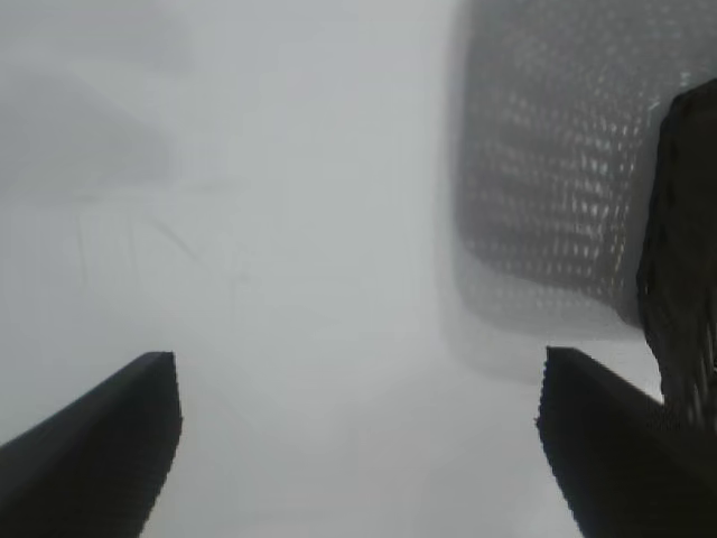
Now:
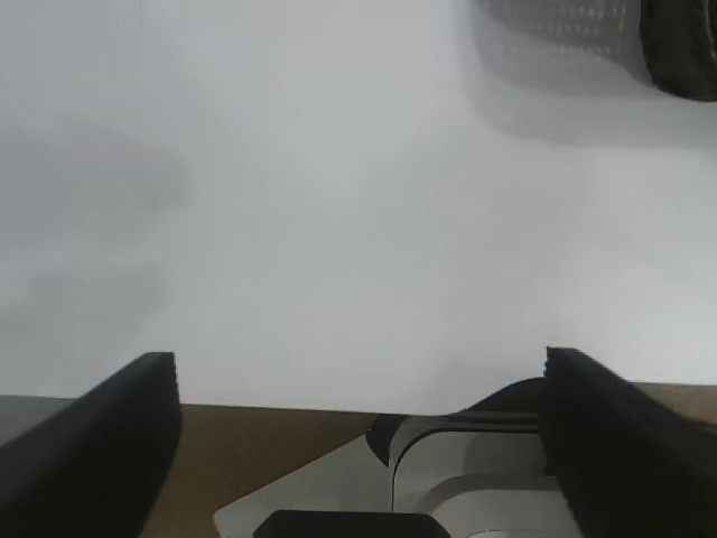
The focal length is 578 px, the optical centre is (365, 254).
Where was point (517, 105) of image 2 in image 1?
[497, 349]
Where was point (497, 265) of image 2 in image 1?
[468, 500]
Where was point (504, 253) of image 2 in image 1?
[475, 490]
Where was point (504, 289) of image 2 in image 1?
[472, 522]
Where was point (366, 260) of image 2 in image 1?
[340, 501]
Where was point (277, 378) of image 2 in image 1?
out of view
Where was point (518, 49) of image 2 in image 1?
[503, 292]
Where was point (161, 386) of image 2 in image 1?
on the gripper
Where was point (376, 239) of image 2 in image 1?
[350, 481]
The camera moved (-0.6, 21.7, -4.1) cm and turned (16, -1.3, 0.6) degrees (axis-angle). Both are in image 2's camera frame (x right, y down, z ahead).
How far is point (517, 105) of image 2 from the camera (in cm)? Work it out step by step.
Match in image 1: (497, 349)
Lens distortion: small
With the camera's turn undone = (497, 349) rotated by (-16, 1.3, -0.6) degrees = (526, 527)
Disparity in y = 527 − 105 = 422 px
Pixels from centre = 527 − 254 = 273 px
Depth = (focal length × move down − pixels from centre × move ahead) / disparity = (578 × 21.7 − 273 × (-4.1)) / 422 = (12542.6 − (-1119.3)) / 422 = 13661.9 / 422 = 32.4 cm
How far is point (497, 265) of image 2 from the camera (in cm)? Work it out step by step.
Match in image 1: (468, 500)
Lens distortion: small
With the camera's turn undone = (468, 500) rotated by (-16, 1.3, -0.6) degrees = (506, 723)
Disparity in y = 723 − 265 = 458 px
Pixels from centre = 723 − 254 = 469 px
Depth = (focal length × move down − pixels from centre × move ahead) / disparity = (578 × 21.7 − 469 × (-4.1)) / 458 = (12542.6 − (-1922.9)) / 458 = 14465.5 / 458 = 31.6 cm
